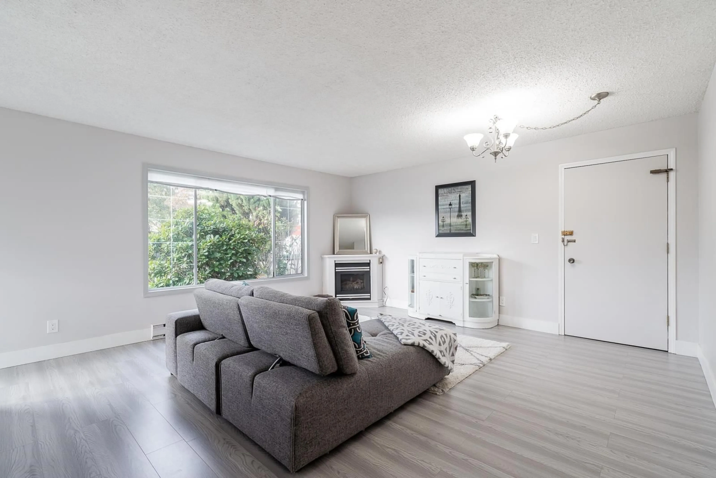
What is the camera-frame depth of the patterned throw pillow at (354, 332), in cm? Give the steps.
Opposite edges: (348, 306), (365, 358)
Actual span across the view ≈ 35.2 cm
Span in the image = sqrt((365 - 348)^2 + (358 - 306)^2) = 55 px
Focal length ≈ 320 px
Distance from the camera = focal length * actual span / span in the image = 320 * 35.2 / 55 = 204.8 cm
